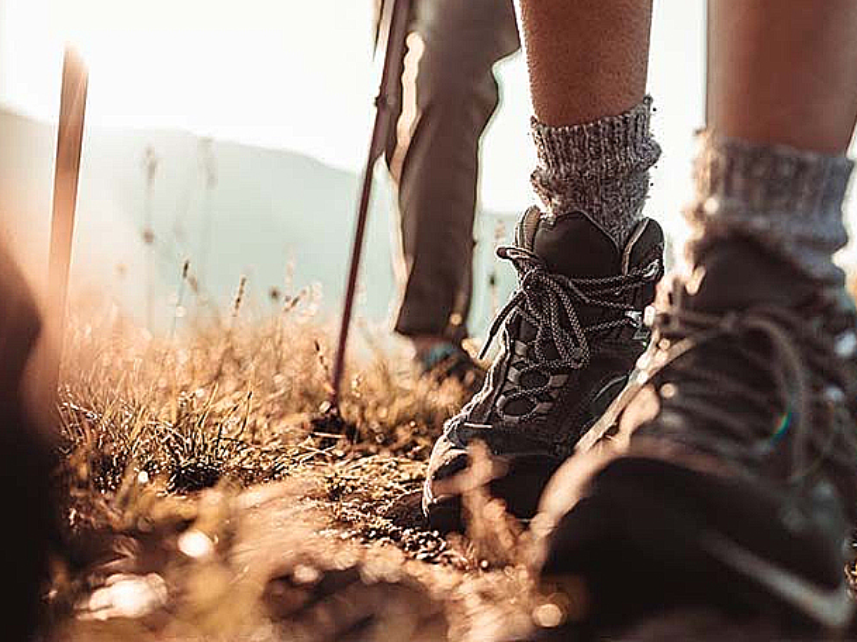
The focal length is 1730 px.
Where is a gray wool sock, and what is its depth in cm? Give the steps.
Pixel: (771, 202)
Edge pixels: (694, 176), (846, 230)
Size in the image = sqrt((846 - 694)^2 + (230 - 176)^2) = 161 px
Actual size: about 9.4 cm
Distance from the camera = focal length * actual size / size in the image = 1730 * 9.4 / 161 = 101.0 cm
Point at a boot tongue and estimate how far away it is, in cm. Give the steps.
Pixel: (745, 279)
Edge pixels: (687, 280), (818, 283)
Size in the image = sqrt((818 - 687)^2 + (283 - 280)^2) = 131 px
Actual size: about 7.6 cm
Distance from the camera = focal length * actual size / size in the image = 1730 * 7.6 / 131 = 100.4 cm
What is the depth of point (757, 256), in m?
1.006
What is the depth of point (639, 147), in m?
1.283
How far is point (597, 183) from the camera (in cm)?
128.4
